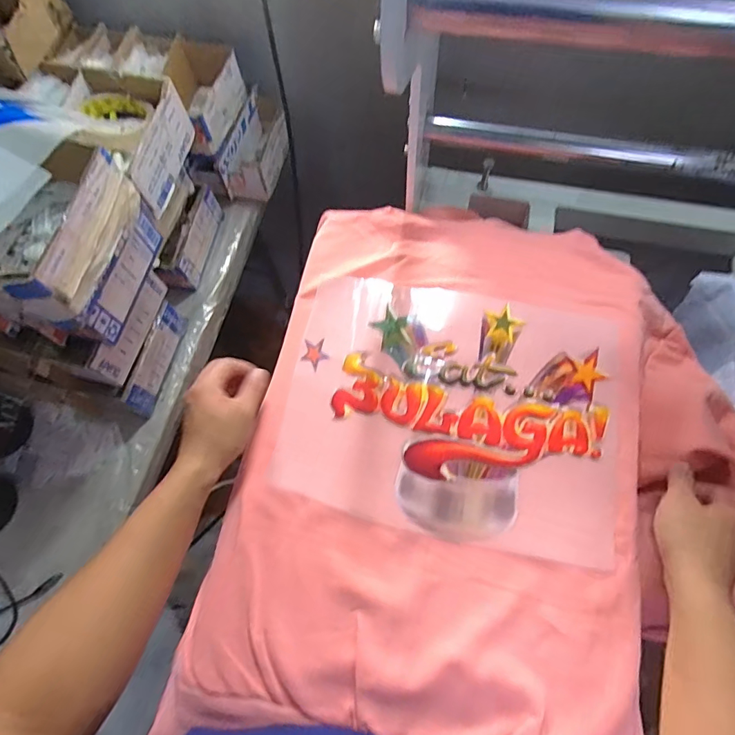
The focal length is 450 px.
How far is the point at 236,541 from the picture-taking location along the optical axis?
459 mm

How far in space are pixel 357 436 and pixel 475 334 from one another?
0.181m

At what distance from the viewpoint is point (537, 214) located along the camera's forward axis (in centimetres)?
86.0

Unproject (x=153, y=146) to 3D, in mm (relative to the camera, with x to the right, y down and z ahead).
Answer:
(-261, -270, 550)

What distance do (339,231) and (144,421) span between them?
0.392 m

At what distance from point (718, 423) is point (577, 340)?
195mm

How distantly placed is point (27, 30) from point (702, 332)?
940 millimetres

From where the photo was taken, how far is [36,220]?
45.2cm

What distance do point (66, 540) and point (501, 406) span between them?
1.963ft

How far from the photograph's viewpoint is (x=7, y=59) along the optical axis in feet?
1.780

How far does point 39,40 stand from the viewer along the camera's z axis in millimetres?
567

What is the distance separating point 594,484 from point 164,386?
581 mm

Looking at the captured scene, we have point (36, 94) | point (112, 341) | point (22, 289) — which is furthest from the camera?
point (36, 94)

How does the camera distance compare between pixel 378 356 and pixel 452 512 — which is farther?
pixel 378 356

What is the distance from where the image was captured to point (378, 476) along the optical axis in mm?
473

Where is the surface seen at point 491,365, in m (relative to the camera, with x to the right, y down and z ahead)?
(0.141, -0.002, 0.513)

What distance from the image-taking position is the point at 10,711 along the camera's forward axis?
0.933 feet

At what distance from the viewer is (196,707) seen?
41.4cm

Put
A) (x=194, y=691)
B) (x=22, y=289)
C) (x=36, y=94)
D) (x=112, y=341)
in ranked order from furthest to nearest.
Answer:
(x=36, y=94), (x=112, y=341), (x=194, y=691), (x=22, y=289)

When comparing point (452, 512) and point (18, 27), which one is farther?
point (18, 27)

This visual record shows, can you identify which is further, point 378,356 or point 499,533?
point 378,356

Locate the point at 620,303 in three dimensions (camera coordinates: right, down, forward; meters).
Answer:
(0.297, -0.075, 0.530)

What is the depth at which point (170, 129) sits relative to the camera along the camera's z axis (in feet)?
1.892
